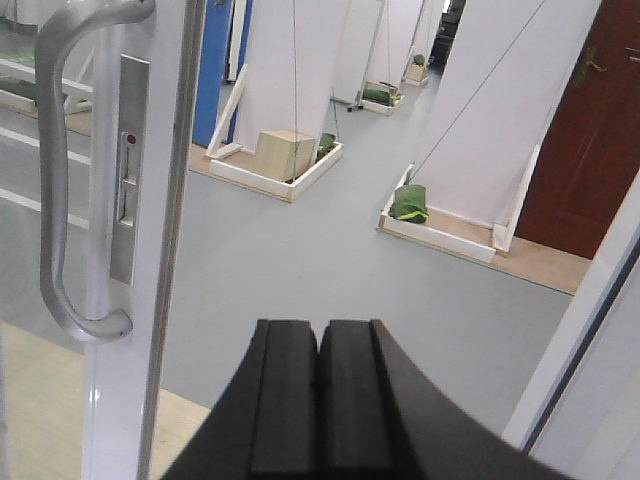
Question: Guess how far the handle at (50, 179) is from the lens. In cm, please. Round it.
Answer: About 42cm from the camera.

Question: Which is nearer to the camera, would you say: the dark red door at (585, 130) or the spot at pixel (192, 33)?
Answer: Pretty sure it's the spot at pixel (192, 33).

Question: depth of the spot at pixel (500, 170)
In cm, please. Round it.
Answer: It's 295cm away.

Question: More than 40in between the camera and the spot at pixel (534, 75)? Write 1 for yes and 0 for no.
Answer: 1

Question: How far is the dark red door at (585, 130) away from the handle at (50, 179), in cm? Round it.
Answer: Looks like 289cm.

